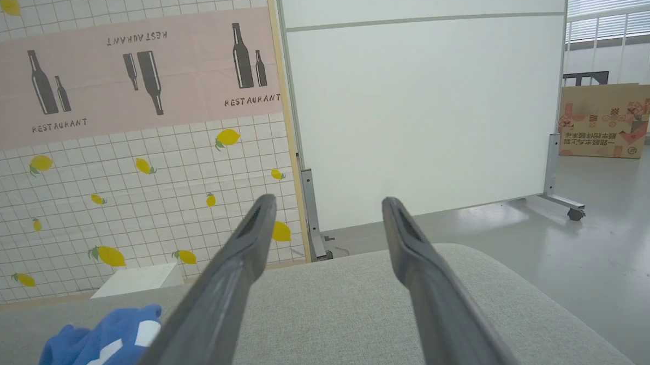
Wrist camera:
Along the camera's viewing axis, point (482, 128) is 45.5 in out.
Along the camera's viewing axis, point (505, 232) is 46.1 in out.
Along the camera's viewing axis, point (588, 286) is 32.3 in out.
